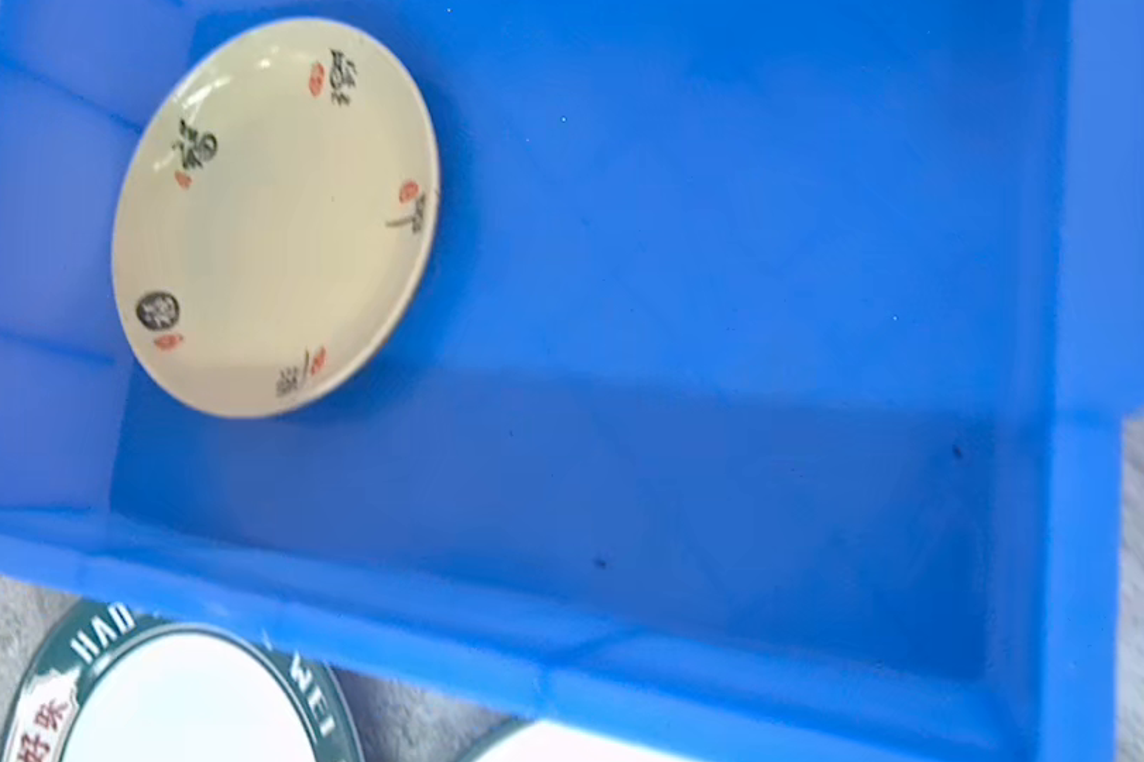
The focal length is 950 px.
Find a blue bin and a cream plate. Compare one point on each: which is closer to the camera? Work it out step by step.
Blue bin: pixel (704, 491), depth ≈ 29.5 cm
Cream plate: pixel (281, 174), depth ≈ 38.8 cm
Compare the depths: 29.5 < 38.8
Closer to the camera: blue bin
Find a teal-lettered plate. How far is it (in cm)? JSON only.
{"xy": [168, 727], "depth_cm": 37.1}
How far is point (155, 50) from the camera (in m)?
0.42
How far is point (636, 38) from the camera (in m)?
0.34
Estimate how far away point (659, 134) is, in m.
0.32
